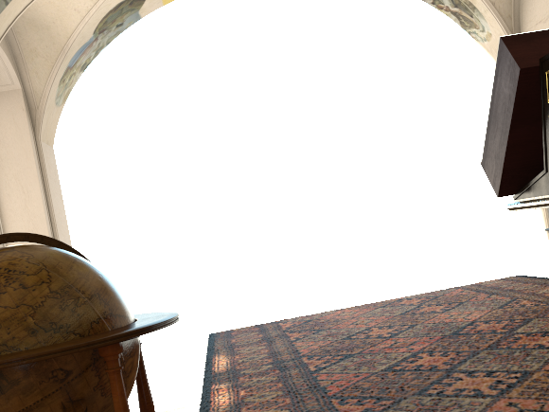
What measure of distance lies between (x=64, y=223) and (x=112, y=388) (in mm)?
17236

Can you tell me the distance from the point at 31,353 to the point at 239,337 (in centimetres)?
780

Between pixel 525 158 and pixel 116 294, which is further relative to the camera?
pixel 525 158

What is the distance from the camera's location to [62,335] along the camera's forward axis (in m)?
3.19

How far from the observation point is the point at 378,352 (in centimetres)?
749

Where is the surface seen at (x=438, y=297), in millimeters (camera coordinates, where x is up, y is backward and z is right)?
(-1227, -11062, 2194)

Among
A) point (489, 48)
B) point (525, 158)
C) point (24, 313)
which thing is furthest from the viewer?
point (489, 48)

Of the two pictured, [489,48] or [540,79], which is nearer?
[540,79]

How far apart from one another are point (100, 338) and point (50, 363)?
235 millimetres

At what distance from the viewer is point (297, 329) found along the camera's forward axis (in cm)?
1045

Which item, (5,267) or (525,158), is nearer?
(5,267)

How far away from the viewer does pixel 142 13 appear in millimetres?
20262

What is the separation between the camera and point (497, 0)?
62.6ft

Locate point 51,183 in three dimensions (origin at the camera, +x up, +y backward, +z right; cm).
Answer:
(49, -1919, -498)

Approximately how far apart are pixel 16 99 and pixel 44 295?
52.4 feet

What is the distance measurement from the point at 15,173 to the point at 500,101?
15.6 meters

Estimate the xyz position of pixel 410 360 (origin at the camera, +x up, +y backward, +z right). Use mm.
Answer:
(-1272, -6808, 1119)

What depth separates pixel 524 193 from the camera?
4199mm

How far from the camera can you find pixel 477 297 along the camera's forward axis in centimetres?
1029

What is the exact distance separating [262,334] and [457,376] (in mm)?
4946

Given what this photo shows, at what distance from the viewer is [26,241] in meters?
3.63

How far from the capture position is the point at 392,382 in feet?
19.8

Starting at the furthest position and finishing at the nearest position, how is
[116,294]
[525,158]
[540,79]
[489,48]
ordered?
[489,48] → [525,158] → [540,79] → [116,294]
